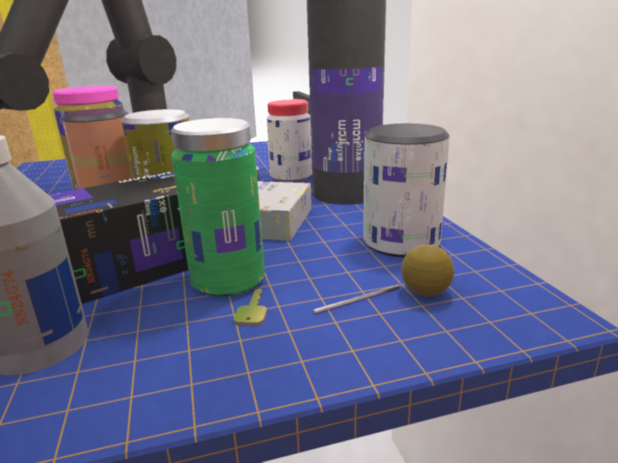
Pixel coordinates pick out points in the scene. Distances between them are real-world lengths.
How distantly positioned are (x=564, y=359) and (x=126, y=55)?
2.324 ft

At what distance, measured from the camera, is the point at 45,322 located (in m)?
0.292

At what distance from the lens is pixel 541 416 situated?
712 millimetres

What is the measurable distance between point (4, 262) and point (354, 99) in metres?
0.373

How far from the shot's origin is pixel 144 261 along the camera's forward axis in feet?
1.283

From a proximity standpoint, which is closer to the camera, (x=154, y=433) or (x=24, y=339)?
(x=154, y=433)

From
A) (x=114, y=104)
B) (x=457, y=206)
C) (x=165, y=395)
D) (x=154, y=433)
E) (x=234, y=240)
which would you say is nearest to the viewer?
(x=154, y=433)

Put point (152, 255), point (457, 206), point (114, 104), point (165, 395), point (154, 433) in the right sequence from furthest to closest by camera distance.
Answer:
point (457, 206) → point (114, 104) → point (152, 255) → point (165, 395) → point (154, 433)

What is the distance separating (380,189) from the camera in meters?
0.409

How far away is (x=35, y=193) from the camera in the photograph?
0.283 metres

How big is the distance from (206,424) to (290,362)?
2.61 inches

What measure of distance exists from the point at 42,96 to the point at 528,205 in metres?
0.708

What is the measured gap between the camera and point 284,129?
2.036ft

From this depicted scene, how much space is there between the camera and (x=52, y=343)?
298mm

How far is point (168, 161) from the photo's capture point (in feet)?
1.514

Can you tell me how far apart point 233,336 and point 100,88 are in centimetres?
40.5

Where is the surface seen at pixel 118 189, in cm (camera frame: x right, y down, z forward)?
(-16.5, -3.7, 40.6)

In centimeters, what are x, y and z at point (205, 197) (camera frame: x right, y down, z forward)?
(-7.4, -2.5, 33.5)

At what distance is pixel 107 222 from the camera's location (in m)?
0.363

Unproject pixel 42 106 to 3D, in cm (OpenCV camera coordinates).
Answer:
(-96.2, -45.1, 169.1)

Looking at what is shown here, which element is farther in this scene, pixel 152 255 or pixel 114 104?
pixel 114 104

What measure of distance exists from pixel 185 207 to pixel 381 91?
292mm

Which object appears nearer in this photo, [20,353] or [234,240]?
[20,353]
